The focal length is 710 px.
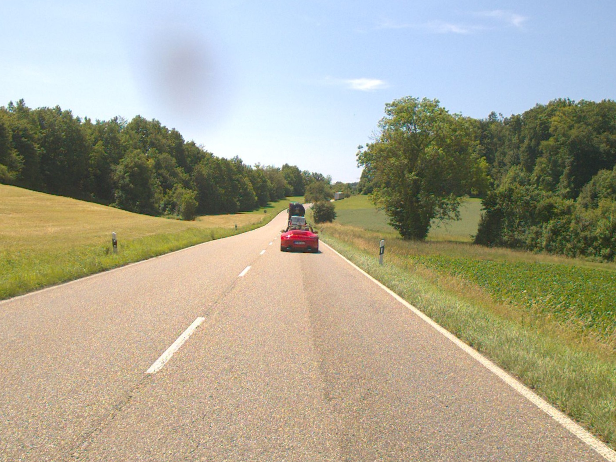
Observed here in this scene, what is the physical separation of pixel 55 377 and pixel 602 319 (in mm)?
19113

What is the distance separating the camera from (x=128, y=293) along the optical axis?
14194 mm

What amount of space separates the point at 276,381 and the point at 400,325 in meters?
4.27

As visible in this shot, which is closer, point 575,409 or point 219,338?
point 575,409

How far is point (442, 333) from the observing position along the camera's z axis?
9.82 meters

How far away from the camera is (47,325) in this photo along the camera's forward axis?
994 centimetres

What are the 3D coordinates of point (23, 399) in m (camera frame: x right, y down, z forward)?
(-2.40, 1.36, 6.04)

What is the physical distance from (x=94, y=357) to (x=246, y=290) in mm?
7591

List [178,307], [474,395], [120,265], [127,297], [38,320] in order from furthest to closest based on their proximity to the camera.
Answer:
[120,265], [127,297], [178,307], [38,320], [474,395]

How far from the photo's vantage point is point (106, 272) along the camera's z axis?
1897 centimetres

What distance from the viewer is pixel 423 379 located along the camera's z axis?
6917 millimetres

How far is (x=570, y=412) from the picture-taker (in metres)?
5.88

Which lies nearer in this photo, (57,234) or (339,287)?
(339,287)

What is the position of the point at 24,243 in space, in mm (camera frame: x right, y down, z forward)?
(-9472, 404, 23745)

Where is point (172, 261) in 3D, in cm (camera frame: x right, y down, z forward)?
(-458, 100, 2408)

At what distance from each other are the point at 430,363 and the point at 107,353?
3.61 m

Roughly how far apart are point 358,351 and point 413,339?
3.97 feet

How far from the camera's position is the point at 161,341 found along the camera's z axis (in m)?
8.87

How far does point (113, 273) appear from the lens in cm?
1894

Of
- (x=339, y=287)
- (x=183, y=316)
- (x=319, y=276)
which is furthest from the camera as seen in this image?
(x=319, y=276)

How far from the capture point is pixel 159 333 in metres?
9.54

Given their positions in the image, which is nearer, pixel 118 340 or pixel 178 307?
pixel 118 340

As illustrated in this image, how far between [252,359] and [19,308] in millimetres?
5677
